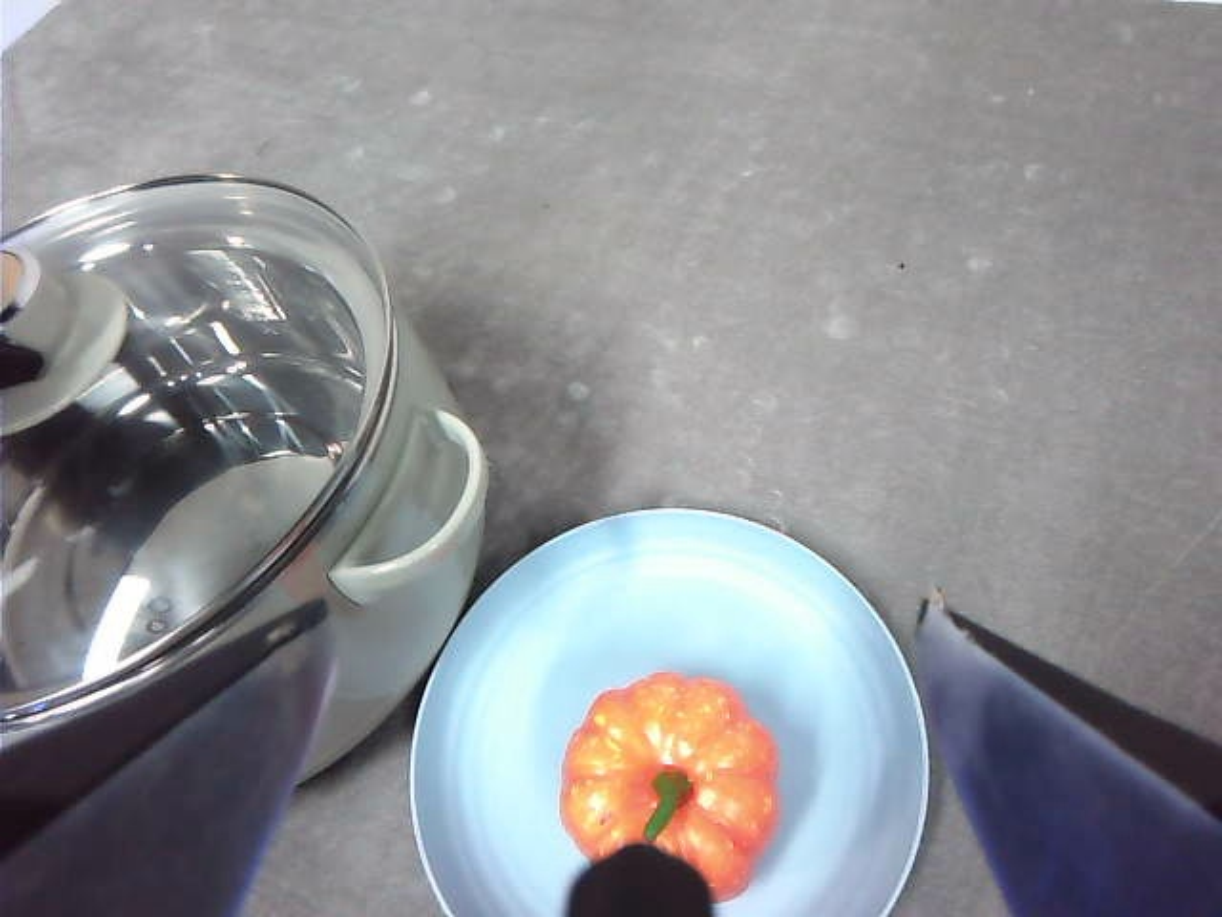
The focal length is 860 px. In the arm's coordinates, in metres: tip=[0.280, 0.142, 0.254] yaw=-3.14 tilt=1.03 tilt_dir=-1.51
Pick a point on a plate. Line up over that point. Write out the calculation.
Plate: pixel (764, 595)
Spot straight below the gripper: (683, 913)
Error right in the picture ≈ 0.041 m
Error up in the picture ≈ 0.122 m
Picture right, in the arm's axes = (cos(yaw), sin(yaw)) = (cos(-3.14), sin(-3.14)) = (-1.000, -0.002)
Picture up, in the arm's axes = (-sin(yaw), cos(yaw)) = (0.002, -1.000)
Move = error right * picture right + error up * picture up = 0.041 * (-1.000, -0.002) + 0.122 * (0.002, -1.000) = (-0.041, -0.122) m
Goal = tip + move = (0.280, 0.142) + (-0.041, -0.122) = (0.239, 0.020) m
Length of the move = sqrt((-0.041)^2 + (-0.122)^2) = 0.129 m
Lined up before moving (within 0.02 m)? 0.129 >= 0.02, so no
